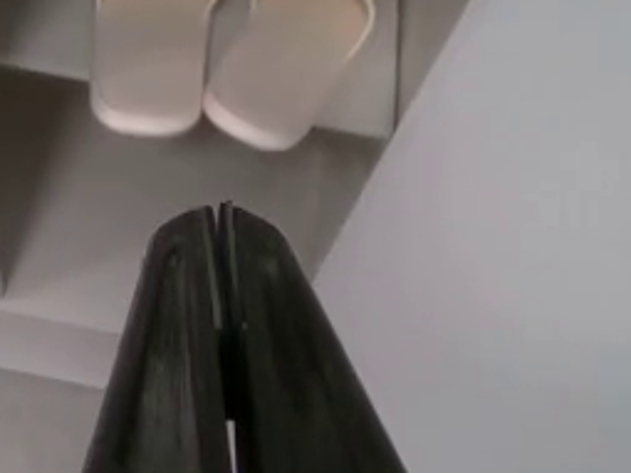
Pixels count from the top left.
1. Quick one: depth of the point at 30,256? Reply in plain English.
The point at 30,256 is at a depth of 0.713 m.
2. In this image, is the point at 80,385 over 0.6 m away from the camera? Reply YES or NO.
YES
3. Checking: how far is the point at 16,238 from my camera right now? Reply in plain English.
The distance between the camera and the point at 16,238 comes out to 0.718 m.
